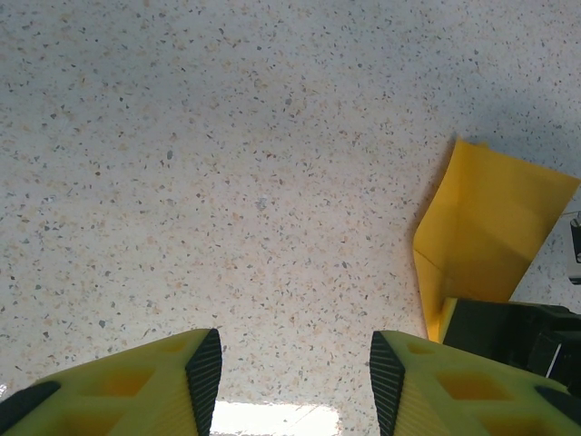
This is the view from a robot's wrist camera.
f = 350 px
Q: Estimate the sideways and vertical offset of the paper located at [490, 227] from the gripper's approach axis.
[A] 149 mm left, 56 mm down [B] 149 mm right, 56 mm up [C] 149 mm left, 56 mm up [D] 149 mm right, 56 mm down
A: D
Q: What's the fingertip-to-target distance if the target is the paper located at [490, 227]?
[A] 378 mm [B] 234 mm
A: B
